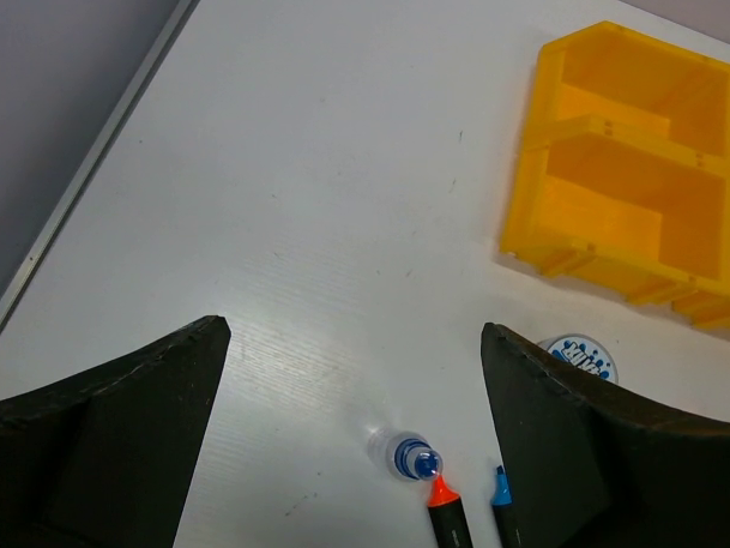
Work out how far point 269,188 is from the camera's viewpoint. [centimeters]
The depth of point 269,188 is 43.1 cm.
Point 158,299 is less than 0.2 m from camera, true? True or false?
false
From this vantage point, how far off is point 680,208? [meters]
Measured from the camera, point 680,208 is 0.461 m away.
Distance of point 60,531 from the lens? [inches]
The camera is separated from point 60,531 by 2.9 in.
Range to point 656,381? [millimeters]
Point 656,381 has a depth from the camera of 429 mm.
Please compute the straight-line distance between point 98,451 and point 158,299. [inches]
Point 98,451 and point 158,299 are 13.1 in apart.
